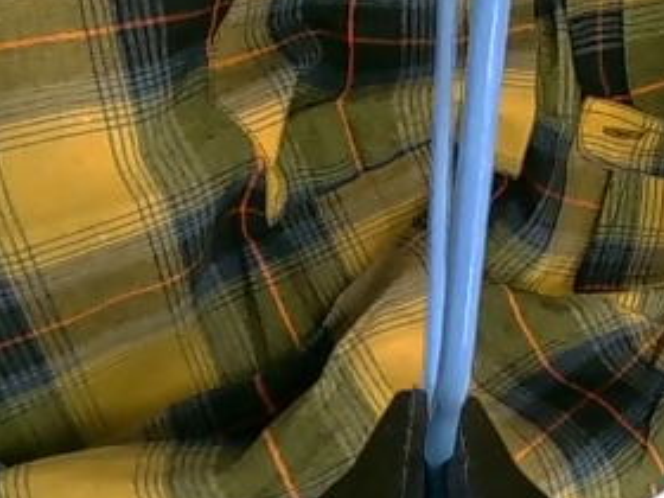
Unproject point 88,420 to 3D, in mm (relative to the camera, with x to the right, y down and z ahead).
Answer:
(-94, 68, 373)

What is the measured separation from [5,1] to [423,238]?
0.169 meters

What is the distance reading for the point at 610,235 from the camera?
0.395 meters

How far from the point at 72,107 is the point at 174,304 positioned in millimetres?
81

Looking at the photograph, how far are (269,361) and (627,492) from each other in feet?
0.509

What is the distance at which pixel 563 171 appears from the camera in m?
0.377

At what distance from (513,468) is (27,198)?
258 millimetres

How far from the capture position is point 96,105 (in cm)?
33.8

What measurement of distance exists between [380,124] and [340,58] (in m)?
0.035

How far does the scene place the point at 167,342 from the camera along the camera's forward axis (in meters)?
0.375

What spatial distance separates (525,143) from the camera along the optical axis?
1.194 feet

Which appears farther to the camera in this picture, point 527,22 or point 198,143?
point 527,22

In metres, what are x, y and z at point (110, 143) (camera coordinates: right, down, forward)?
(-0.077, -0.037, 0.343)

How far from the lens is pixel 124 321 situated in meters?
0.356

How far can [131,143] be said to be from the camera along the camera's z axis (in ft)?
1.134

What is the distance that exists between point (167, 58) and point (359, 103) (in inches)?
2.89

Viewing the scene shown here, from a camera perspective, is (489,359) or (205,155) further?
(489,359)

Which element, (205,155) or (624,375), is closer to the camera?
(205,155)

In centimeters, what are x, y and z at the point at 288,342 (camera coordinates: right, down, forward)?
(-1.7, 3.8, 37.9)

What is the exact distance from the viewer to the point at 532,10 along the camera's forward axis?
380 millimetres

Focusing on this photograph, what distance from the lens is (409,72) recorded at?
0.378 m
